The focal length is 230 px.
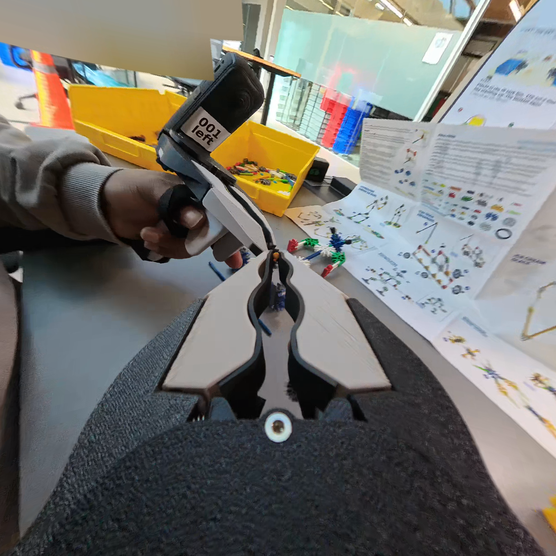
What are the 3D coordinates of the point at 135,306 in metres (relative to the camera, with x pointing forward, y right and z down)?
(0.249, -0.152, 0.030)

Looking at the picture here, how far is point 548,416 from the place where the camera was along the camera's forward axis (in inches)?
11.53

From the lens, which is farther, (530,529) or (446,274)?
(446,274)

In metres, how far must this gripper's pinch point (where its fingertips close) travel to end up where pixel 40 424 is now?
0.202

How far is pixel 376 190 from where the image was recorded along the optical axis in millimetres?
580

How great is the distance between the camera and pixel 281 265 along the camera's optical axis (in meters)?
0.125

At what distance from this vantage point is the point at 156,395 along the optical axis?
0.203ft

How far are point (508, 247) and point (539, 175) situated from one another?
0.333 feet

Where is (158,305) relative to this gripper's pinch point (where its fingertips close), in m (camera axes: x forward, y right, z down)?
(0.105, -0.132, 0.045)

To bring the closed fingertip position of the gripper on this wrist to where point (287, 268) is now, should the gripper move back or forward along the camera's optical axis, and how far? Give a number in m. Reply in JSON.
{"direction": "back", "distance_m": 0.033}

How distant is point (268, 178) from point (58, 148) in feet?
1.532

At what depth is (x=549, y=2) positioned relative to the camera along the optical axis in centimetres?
37.1

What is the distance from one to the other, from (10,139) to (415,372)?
1.258 feet

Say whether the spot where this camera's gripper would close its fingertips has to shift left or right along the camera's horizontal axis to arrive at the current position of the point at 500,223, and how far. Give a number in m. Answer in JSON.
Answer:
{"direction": "right", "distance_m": 0.348}

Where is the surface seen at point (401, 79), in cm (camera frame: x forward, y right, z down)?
(346.6, 183.5, -295.4)

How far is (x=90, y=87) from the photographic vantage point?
1.500 ft

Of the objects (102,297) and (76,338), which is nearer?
(76,338)

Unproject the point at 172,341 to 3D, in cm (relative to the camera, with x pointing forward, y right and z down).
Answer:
(7.7, -3.5, 2.1)

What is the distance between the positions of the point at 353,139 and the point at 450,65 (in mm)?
1828

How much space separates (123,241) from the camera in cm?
24.5

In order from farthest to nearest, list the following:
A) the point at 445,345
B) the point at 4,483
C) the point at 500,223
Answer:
the point at 500,223 → the point at 445,345 → the point at 4,483

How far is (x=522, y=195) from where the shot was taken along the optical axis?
33.5 cm

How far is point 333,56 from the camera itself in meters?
4.217

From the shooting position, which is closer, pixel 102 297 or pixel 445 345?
pixel 102 297

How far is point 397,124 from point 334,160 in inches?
169.72

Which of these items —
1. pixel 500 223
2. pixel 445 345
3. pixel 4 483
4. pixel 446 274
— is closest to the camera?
pixel 4 483

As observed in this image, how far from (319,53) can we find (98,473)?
6.196 meters
